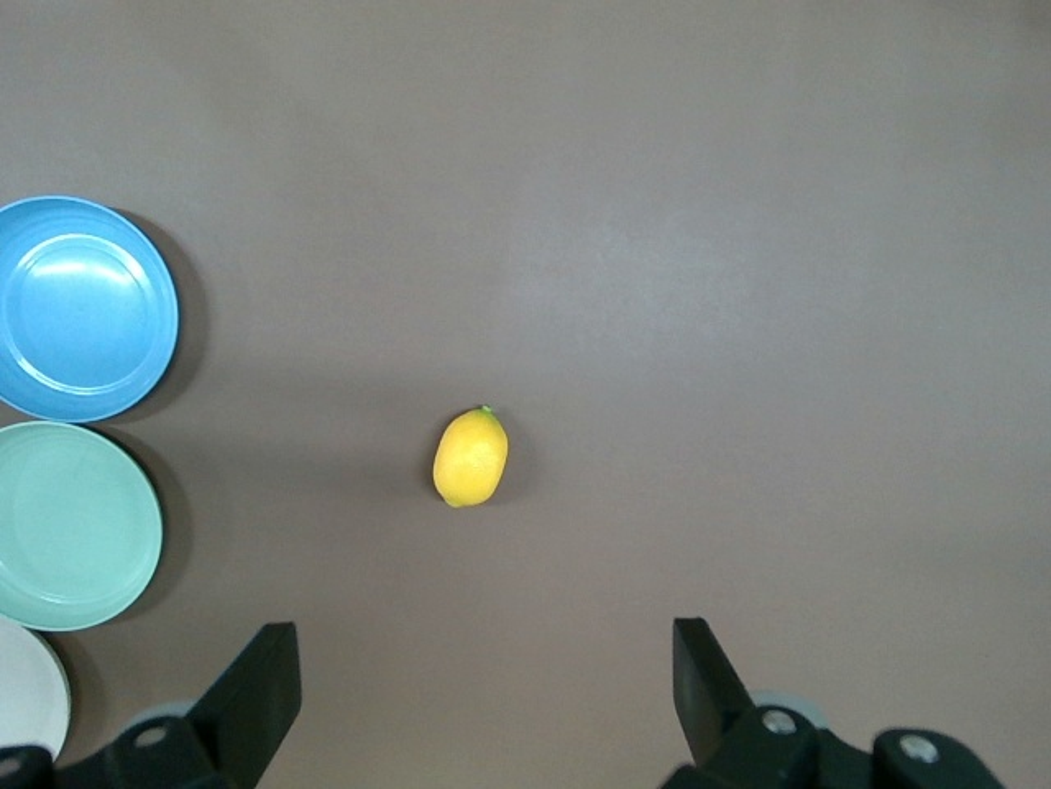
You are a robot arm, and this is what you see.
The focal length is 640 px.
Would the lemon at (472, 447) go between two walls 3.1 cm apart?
No
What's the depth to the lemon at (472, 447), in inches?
21.4 in
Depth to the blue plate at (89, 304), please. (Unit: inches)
22.6 in
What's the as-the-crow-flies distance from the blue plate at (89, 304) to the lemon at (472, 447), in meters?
0.376 m
